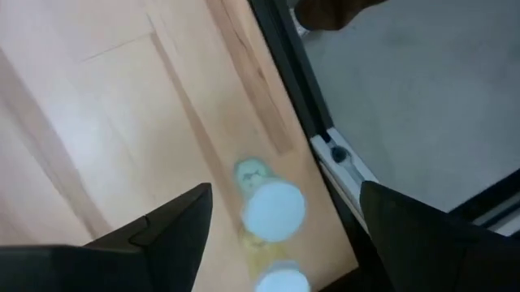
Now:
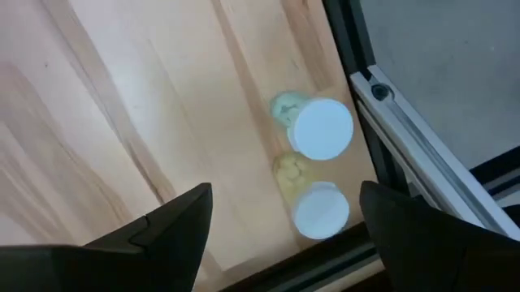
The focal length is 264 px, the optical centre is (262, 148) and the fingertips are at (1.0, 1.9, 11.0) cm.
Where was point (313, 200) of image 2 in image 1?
[273, 281]
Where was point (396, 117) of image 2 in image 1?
[354, 181]
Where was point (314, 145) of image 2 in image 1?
[269, 227]
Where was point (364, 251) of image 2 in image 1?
out of view
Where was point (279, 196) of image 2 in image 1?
[244, 261]
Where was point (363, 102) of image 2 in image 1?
[324, 164]
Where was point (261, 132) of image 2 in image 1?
[224, 197]
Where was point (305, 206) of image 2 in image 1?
[265, 284]
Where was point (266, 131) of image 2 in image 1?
[230, 196]
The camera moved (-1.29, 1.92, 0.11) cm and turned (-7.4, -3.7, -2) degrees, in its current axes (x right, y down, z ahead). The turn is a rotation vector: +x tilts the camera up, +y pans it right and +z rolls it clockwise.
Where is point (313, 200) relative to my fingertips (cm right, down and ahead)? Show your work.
In image 1: (273, 281)
Lens distortion: small
With the camera's turn undone = (273, 281) rotated by (7.4, 3.7, 2) degrees = (285, 242)
Parallax in y = 242 - 200 = 42 px
Pixels from centre = 242 - 148 = 94 px
Depth = (focal length * move down - pixels from centre * move ahead) / parallax = (264 * 1.92 - 94 * 0.11) / 42 = (506.88 - 10.34) / 42 = 496.54 / 42 = 11.8 cm
Right of the camera = (x - centre x) * depth / focal length = (313 - 262) * 11.8 / 264 = 2.3 cm
Down from the camera = (y - centre y) * depth / focal length = (200 - 148) * 11.8 / 264 = 2.3 cm
Offset = (right, down, depth) - fingertips = (2.3, 2.3, 11.8) - (1.0, 1.9, 11.0) = (1.3, 0.4, 0.8) cm
Would the fingertips close on that exact spot? maybe
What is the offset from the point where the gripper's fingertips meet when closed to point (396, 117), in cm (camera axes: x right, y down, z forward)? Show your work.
In image 1: (354, 181)
Lens distortion: small
With the camera's turn undone = (354, 181) rotated by (7.4, 3.7, 2) degrees = (372, 151)
Parallax in y = 151 - 117 = 34 px
Pixels from centre = 151 - 148 = 3 px
Depth = (focal length * move down - pixels from centre * move ahead) / parallax = (264 * 1.92 - 3 * 0.11) / 34 = (506.88 - 0.33) / 34 = 506.55 / 34 = 14.9 cm
Right of the camera = (x - centre x) * depth / focal length = (396 - 262) * 14.9 / 264 = 7.6 cm
Down from the camera = (y - centre y) * depth / focal length = (117 - 148) * 14.9 / 264 = -1.7 cm
Offset = (right, down, depth) - fingertips = (7.6, -1.7, 14.9) - (1.0, 1.9, 11.0) = (6.6, -3.6, 3.9) cm
Would the fingertips close on that exact spot? no
